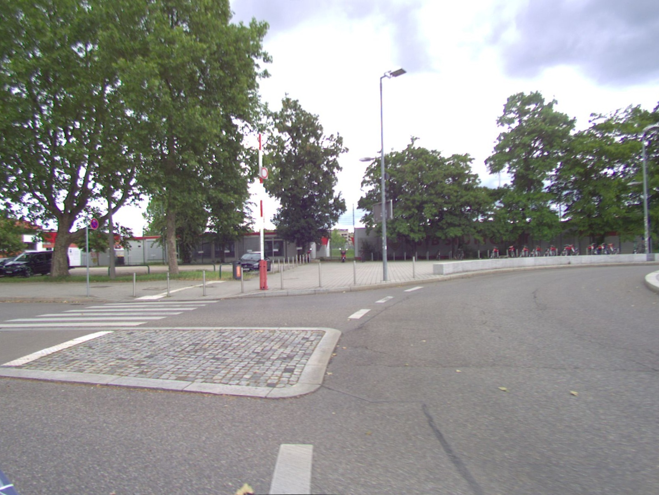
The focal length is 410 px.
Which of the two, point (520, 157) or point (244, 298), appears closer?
point (244, 298)

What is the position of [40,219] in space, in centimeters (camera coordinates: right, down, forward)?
(-1856, -173, 2507)

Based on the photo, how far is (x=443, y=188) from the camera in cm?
3724

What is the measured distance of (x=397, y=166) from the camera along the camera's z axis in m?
41.3

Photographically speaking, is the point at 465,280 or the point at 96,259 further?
the point at 96,259

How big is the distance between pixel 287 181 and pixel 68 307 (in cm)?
2576

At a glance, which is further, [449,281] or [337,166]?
[337,166]

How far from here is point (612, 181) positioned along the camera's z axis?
36.9m

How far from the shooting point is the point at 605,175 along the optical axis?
130 ft

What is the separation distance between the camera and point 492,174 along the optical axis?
42341 mm

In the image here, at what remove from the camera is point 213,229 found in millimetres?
43945

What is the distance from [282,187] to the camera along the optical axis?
129 feet

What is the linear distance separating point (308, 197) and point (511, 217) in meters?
19.5

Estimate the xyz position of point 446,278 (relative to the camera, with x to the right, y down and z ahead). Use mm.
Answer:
(5195, 1334, 18823)

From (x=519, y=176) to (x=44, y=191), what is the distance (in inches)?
1607

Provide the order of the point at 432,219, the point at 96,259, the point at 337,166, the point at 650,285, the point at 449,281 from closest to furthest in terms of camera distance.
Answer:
the point at 650,285 < the point at 449,281 < the point at 432,219 < the point at 337,166 < the point at 96,259

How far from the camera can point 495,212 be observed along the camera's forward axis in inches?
1489

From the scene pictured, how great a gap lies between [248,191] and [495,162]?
26693 millimetres

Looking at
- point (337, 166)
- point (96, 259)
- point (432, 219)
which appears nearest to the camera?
point (432, 219)

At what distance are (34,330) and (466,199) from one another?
34164 millimetres

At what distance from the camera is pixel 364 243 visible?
45087 mm

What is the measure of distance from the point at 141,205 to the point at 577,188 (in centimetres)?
3637

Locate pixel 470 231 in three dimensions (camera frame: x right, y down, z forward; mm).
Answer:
(12481, -1397, 37843)
